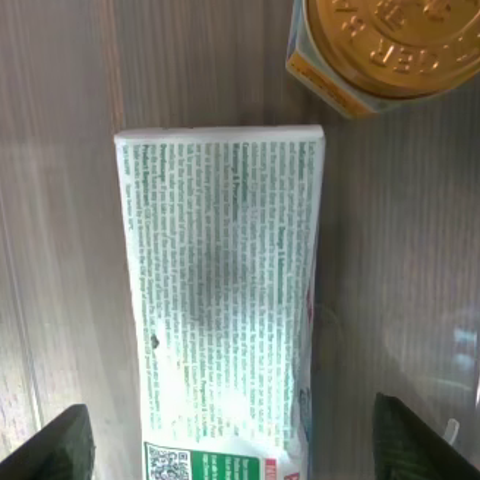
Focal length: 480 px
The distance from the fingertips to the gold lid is 0.082 m.
